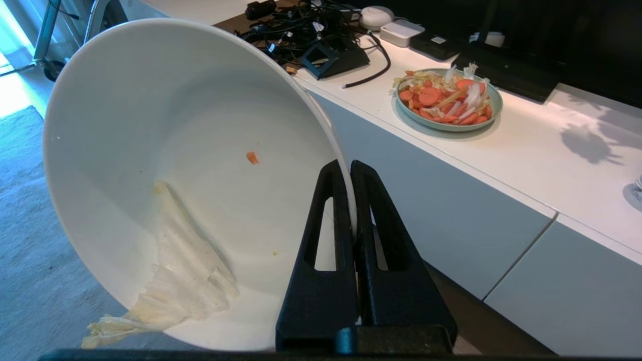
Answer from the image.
1. Please give distance of the surface at x=473, y=118 from the surface at x=497, y=237. Reply in plain English.
Straight line: 207 millimeters.
2. Please tell me the depth of the surface at x=538, y=91 as seen from the camera. Reply in plain English.
I'd say 633 millimeters.
3. Can you tell how far the surface at x=497, y=237 is from the camera? Reply in plain English.
The camera is 545 millimeters from the surface at x=497, y=237.
4. How far does the surface at x=576, y=231 lie from the point of view of this shot? Reply in plain English.
Maybe 443 millimeters.
